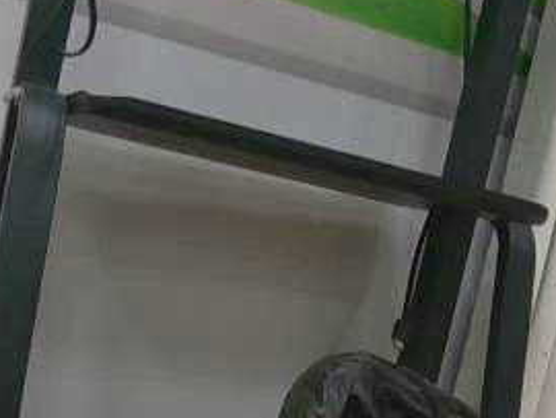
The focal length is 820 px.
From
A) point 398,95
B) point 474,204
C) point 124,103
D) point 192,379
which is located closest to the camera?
point 124,103

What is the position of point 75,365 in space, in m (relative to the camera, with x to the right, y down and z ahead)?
(-0.245, 0.190, 0.958)

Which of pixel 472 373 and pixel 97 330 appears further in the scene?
pixel 472 373

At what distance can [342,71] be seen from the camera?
1.06 meters

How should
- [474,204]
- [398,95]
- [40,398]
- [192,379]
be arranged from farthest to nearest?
1. [398,95]
2. [192,379]
3. [40,398]
4. [474,204]

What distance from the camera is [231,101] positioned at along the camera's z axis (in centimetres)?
100.8

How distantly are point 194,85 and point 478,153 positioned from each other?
0.35 metres

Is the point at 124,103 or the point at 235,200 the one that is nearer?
the point at 124,103

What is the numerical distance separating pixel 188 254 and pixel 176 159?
0.12m

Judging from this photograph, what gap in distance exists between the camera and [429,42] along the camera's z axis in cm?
110.0

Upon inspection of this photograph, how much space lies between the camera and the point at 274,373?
1.06 m

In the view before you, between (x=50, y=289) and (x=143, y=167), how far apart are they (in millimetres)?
181

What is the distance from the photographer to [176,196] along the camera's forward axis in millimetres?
987

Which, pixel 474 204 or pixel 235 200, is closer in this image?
pixel 474 204

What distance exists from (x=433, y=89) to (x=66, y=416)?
25.05 inches

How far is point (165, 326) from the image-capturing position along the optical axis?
1.00 m

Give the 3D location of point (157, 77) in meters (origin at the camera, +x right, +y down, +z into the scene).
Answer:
(-0.143, -0.154, 0.973)

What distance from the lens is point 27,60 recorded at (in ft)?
2.56

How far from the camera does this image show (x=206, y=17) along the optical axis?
0.99 metres

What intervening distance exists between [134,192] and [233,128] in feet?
1.02

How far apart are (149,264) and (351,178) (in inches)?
12.81

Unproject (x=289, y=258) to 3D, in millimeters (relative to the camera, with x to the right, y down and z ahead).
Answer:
(14, 66, 1050)

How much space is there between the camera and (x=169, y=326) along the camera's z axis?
3.276 feet
